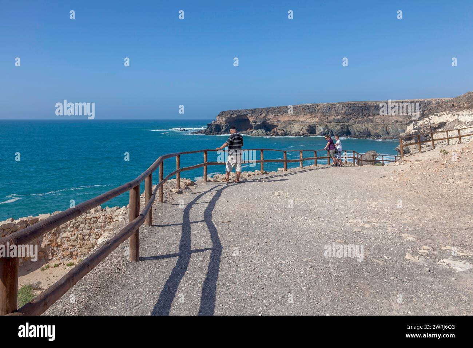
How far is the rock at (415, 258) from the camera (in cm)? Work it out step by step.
Edges: (405, 255), (423, 261)
True size ≈ 26.0 cm
Apparent size = √((423 - 405)² + (261 - 255)²) = 19 px
Focal length ≈ 320 px
Depth = focal length × true size / apparent size = 320 × 26.0 / 19 = 437.9 cm
